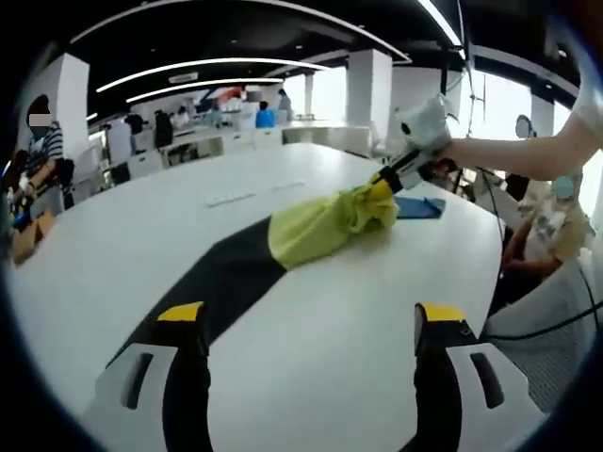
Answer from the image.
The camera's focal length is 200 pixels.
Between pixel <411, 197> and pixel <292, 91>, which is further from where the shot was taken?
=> pixel <292, 91>
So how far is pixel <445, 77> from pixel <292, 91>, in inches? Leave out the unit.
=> 245.3
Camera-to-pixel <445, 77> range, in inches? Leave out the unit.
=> 22.6
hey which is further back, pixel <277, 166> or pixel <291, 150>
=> pixel <291, 150>
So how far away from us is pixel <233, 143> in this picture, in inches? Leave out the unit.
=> 82.5
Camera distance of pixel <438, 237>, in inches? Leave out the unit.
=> 14.5
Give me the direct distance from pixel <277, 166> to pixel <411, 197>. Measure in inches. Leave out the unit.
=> 19.5
